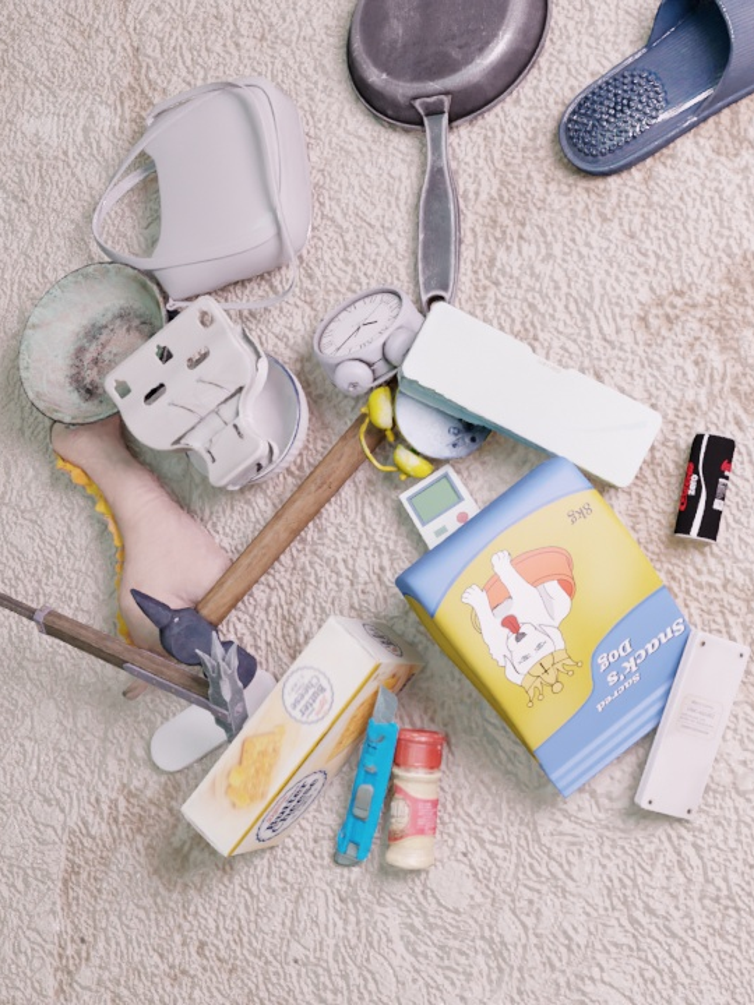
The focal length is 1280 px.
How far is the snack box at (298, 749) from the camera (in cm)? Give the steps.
Opposite edges: (380, 630), (212, 847)
Actual size parallel to the image plane ≈ 22.3 cm
Apparent size = √((380 − 212)² + (847 − 630)²) = 274 px
Depth = focal length × actual size ÷ apparent size = 1280 × 22.3 ÷ 274 = 104.2 cm
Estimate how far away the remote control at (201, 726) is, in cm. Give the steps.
Opposite edges: (152, 761), (274, 679)
Actual size parallel to the image plane ≈ 12.9 cm
Apparent size = √((274 − 152)² + (761 − 679)²) = 147 px
Depth = focal length × actual size ÷ apparent size = 1280 × 12.9 ÷ 147 = 112.3 cm
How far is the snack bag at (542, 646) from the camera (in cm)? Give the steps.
Opposite edges: (475, 514), (648, 733)
Actual size parallel to the image plane ≈ 20.8 cm
Apparent size = √((648 − 475)² + (733 − 514)²) = 279 px
Depth = focal length × actual size ÷ apparent size = 1280 × 20.8 ÷ 279 = 95.4 cm
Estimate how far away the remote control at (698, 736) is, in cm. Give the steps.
Opposite edges: (721, 637), (662, 814)
Actual size parallel to the image plane ≈ 13.7 cm
Apparent size = √((721 − 662)² + (814 − 637)²) = 187 px
Depth = focal length × actual size ÷ apparent size = 1280 × 13.7 ÷ 187 = 93.8 cm
